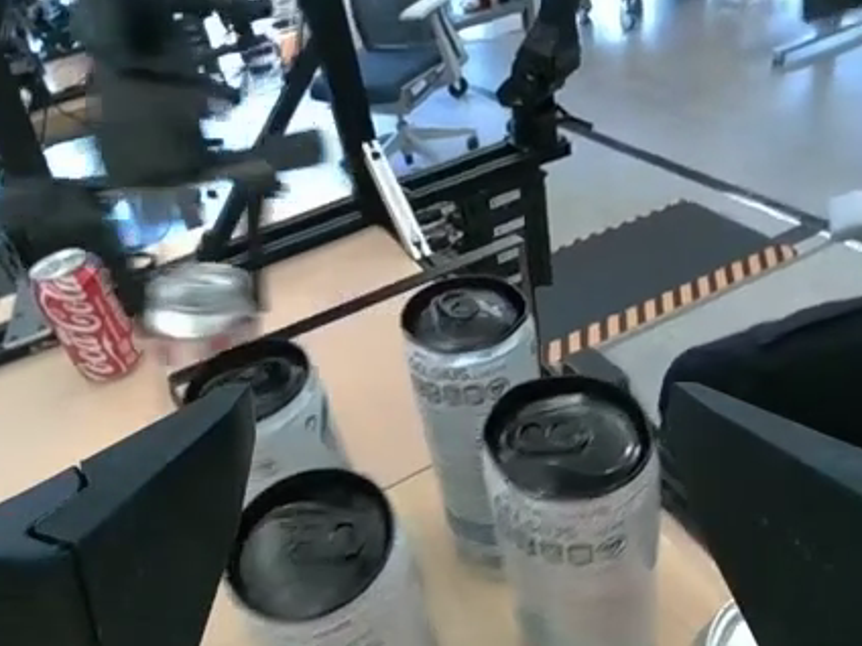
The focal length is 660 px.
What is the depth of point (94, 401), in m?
0.642
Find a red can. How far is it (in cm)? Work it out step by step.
Pixel: (76, 299)
Endpoints: (55, 253), (117, 378)
Size in pixels = √((117 − 55)² + (378 − 253)²) = 140 px
Actual size ≈ 13.6 cm
Distance from the camera = focal length × actual size ÷ size in pixels = 660 × 13.6 ÷ 140 = 64.1 cm
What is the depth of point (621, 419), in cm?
21.3
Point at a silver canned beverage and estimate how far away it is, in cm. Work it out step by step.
Pixel: (572, 472)
Endpoints: (497, 521), (658, 514)
Size in pixels = √((658 − 497)² + (521 − 514)²) = 161 px
Actual size ≈ 5.0 cm
Distance from the camera = focal length × actual size ÷ size in pixels = 660 × 5.0 ÷ 161 = 20.5 cm
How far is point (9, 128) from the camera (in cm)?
58.7
